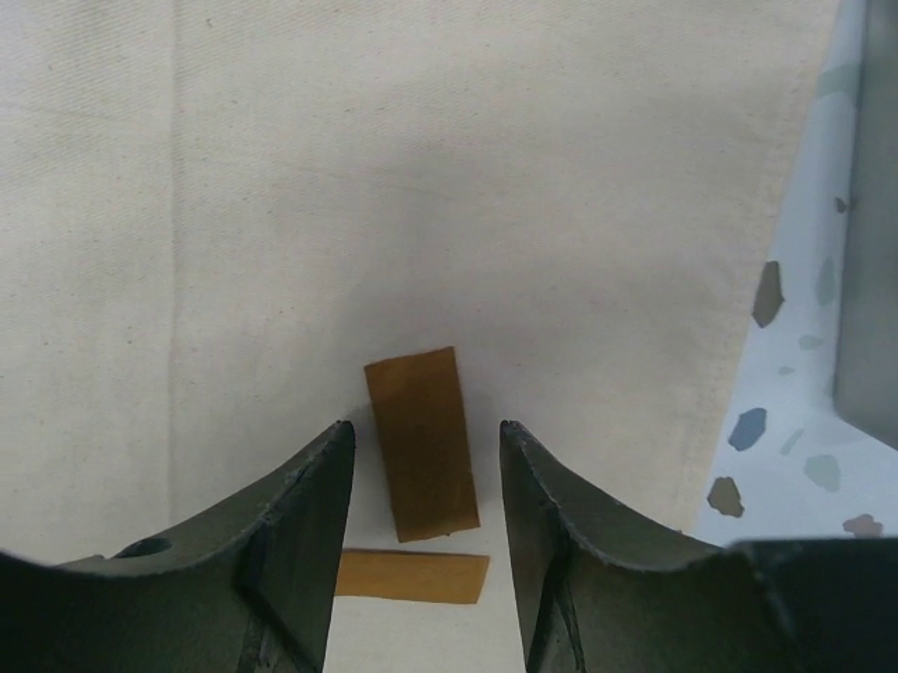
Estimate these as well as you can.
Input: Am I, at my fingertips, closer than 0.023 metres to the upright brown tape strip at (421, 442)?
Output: Yes.
